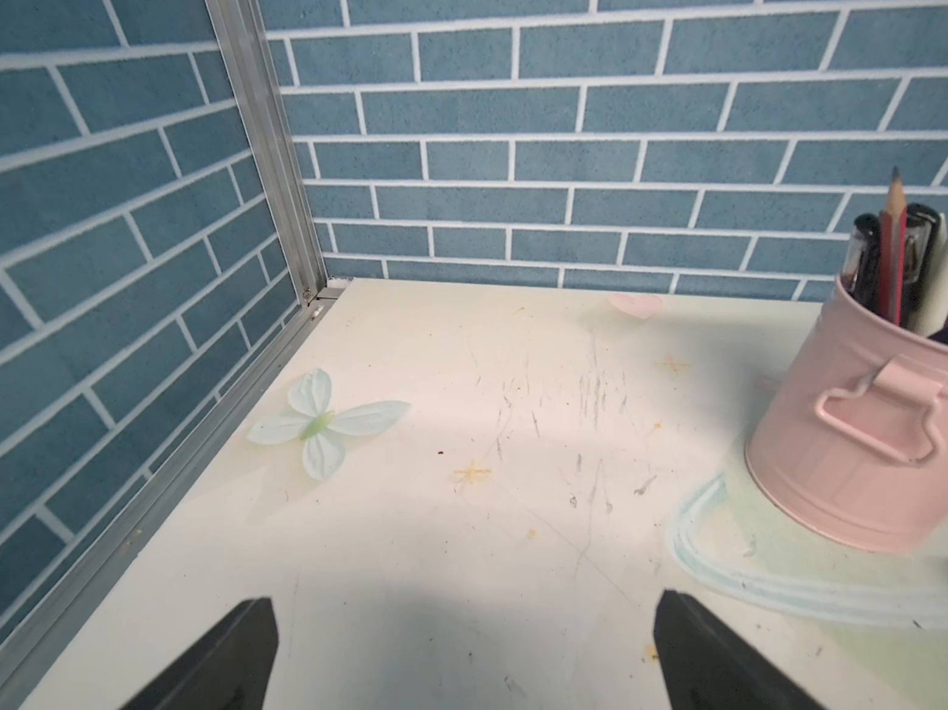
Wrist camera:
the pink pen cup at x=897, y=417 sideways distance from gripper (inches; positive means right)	+7.4
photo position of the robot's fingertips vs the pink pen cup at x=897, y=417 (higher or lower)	lower
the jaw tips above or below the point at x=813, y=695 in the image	above
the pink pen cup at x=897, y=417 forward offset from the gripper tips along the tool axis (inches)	3.4
